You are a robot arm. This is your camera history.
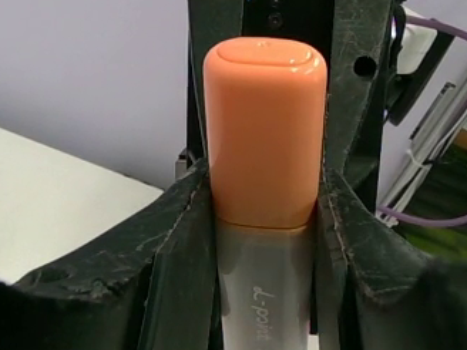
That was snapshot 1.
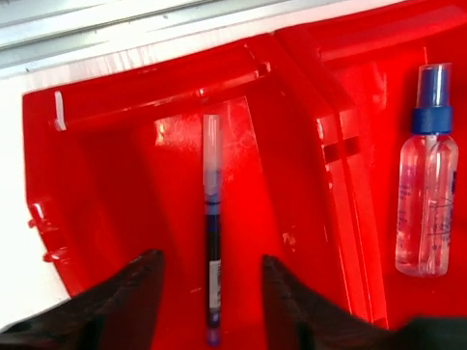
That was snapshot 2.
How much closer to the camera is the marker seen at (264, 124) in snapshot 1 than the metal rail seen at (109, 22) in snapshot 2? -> 8.7 cm.
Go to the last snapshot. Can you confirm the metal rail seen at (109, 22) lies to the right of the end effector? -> No.
